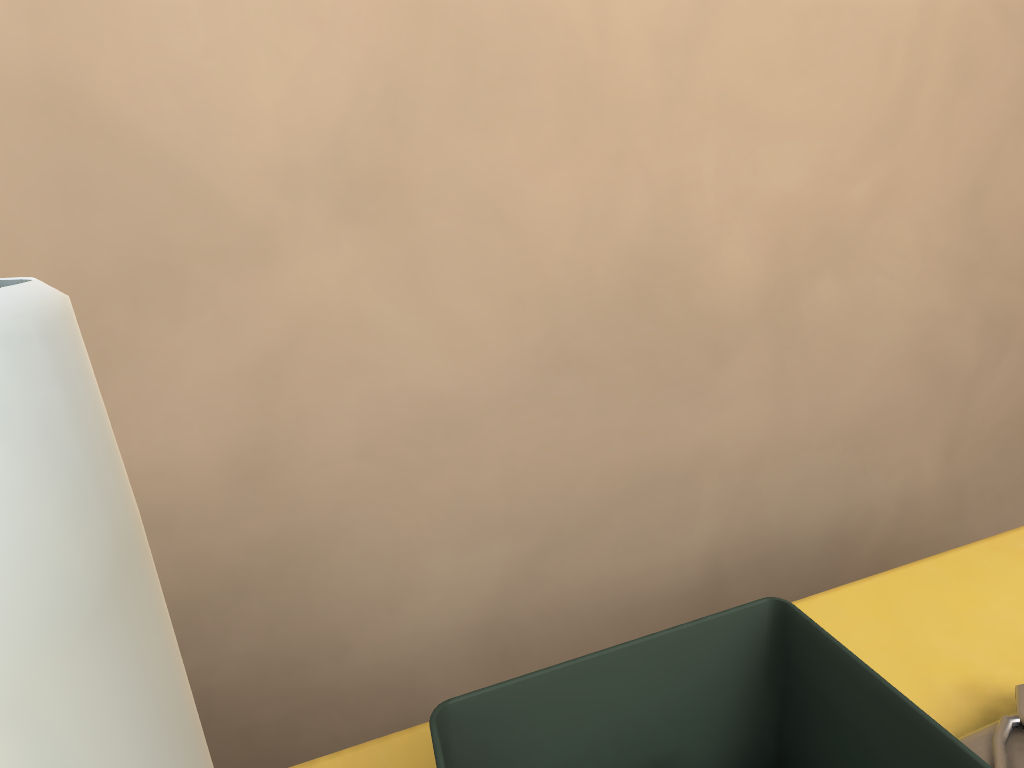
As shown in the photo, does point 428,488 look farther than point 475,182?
Yes

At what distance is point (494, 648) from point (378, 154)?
2.810ft

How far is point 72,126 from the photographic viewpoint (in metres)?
0.642

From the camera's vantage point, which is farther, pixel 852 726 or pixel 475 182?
pixel 475 182

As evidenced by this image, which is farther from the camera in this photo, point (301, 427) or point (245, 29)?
point (301, 427)

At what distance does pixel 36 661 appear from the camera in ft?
0.419

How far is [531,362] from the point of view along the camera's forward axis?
0.891 metres

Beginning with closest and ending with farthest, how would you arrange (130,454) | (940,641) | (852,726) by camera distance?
1. (852,726)
2. (940,641)
3. (130,454)

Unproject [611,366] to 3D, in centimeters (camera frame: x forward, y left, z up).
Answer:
(93.7, -16.9, 3.0)

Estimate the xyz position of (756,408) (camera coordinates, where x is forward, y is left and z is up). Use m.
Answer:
(1.054, -0.467, -0.047)

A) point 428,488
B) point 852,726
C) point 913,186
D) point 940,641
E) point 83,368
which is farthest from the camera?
point 913,186

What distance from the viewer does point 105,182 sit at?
665mm

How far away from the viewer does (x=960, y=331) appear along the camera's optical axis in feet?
3.815

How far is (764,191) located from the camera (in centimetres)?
93.6

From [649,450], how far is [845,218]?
550mm

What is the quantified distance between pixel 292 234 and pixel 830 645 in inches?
28.76

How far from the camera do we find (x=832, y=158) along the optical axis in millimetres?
958

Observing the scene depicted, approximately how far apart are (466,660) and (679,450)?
0.549 m

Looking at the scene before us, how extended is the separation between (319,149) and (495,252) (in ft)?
0.896

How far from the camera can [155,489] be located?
77.2 centimetres

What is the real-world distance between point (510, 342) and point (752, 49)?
0.594 m

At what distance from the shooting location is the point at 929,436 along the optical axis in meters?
1.220

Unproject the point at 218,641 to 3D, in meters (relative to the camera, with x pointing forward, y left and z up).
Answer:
(0.858, 0.456, -0.400)
